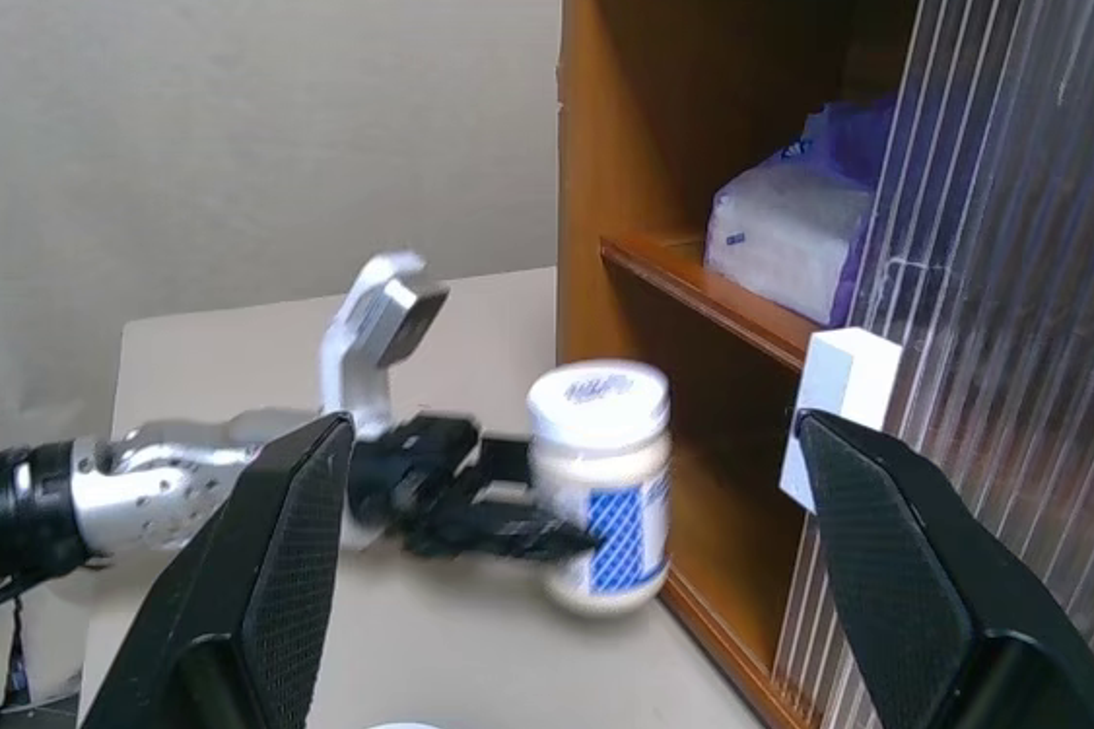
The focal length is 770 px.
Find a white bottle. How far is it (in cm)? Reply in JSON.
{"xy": [599, 451], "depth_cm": 30.1}
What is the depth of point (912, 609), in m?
0.077
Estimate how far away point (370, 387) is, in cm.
33.6
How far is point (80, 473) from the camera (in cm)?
32.7
